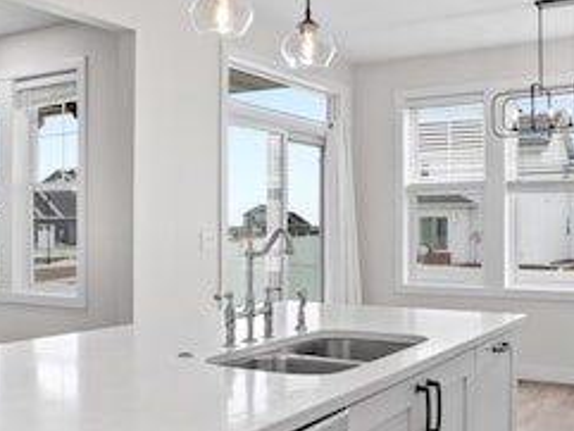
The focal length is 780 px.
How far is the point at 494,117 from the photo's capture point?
20.9 ft

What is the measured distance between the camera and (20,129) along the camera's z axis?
18.5 feet

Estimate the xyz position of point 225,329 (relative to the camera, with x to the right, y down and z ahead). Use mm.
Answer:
(-209, 378, 2585)

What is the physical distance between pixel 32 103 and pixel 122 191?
4.77 ft

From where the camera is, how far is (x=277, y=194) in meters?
6.26

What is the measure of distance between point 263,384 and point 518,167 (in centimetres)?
498

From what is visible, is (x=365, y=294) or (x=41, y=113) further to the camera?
(x=365, y=294)

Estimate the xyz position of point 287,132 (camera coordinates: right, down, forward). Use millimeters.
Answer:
(-8, -682, 6298)

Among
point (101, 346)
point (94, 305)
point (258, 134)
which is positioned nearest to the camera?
point (101, 346)

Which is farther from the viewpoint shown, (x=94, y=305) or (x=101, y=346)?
(x=94, y=305)

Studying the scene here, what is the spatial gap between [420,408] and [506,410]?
927mm

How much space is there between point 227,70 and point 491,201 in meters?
2.48

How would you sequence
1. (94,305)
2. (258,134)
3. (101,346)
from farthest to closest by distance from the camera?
(258,134), (94,305), (101,346)

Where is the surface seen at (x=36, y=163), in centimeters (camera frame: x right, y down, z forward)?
(-183, -39, 558)

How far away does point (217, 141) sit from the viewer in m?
5.15

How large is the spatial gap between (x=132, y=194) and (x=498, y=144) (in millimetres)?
3230

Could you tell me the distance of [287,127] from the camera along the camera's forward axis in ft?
20.6

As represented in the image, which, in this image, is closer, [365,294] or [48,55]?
[48,55]

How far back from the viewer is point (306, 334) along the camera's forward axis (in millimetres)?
2594

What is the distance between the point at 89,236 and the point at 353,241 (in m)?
2.63

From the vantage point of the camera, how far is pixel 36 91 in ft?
18.0

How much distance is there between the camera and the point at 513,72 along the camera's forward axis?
6.27 m

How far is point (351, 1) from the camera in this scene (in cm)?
508
